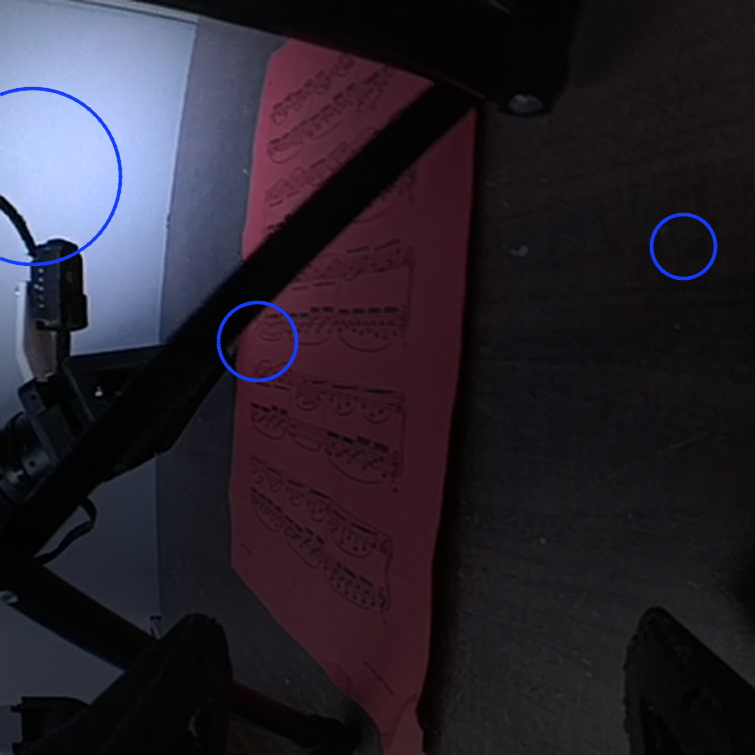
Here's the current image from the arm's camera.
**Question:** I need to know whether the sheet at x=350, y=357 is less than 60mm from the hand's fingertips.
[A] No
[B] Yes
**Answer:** A

